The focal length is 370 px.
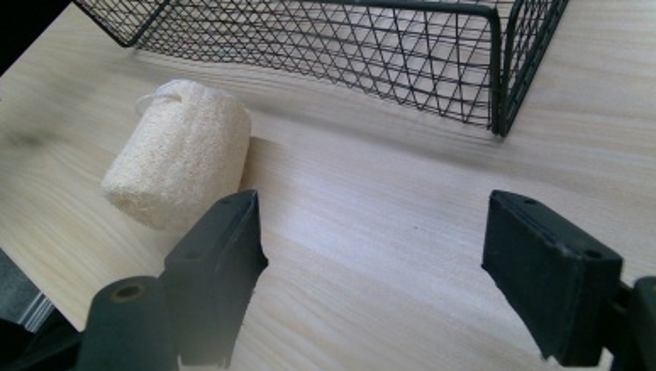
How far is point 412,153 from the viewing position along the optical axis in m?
0.20

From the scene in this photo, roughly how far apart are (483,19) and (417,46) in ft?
0.14

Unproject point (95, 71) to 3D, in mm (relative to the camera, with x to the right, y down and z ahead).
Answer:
(-241, -118, 390)

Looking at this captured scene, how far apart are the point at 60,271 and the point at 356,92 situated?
0.795 feet

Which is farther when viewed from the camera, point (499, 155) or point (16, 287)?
point (16, 287)

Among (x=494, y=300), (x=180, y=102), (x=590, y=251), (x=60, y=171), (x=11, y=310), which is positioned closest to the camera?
(x=590, y=251)

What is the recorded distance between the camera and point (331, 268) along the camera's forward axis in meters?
0.19

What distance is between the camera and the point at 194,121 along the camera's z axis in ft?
0.66

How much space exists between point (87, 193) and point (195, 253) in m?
0.28

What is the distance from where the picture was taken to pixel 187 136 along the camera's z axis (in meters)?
0.20

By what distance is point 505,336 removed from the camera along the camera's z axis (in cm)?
14.5

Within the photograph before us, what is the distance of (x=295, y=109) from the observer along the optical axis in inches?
9.90

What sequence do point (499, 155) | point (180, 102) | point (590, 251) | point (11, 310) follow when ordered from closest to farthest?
point (590, 251), point (499, 155), point (180, 102), point (11, 310)

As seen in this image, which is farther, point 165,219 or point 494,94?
point 165,219

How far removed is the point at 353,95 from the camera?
23.7 centimetres

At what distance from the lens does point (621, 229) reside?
0.15 m

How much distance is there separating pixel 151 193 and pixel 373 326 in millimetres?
120

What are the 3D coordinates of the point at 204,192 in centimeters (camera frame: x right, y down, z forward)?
(-6.2, 0.3, 18.7)

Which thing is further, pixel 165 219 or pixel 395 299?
pixel 165 219

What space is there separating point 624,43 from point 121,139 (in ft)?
1.16

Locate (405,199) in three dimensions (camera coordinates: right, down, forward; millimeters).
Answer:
(40, 7, 190)

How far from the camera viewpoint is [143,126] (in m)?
0.20

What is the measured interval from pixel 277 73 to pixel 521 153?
179 millimetres
